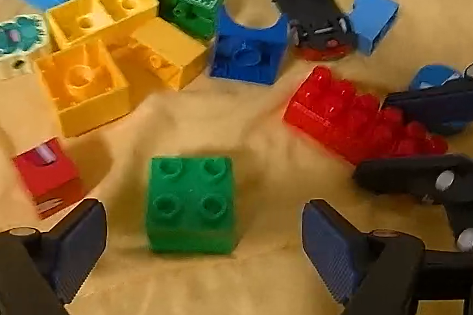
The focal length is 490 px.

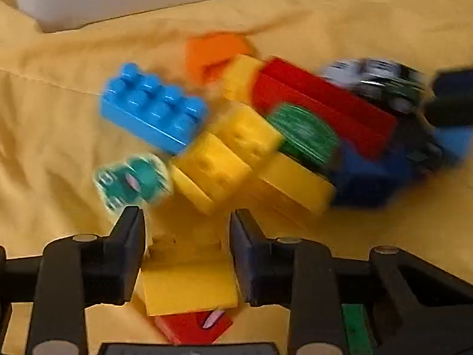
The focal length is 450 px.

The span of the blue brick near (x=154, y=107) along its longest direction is 47 millimeters.
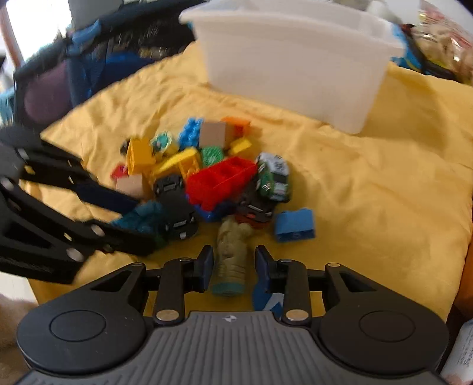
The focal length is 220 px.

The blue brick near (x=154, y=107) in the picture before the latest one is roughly 29 millimeters across.
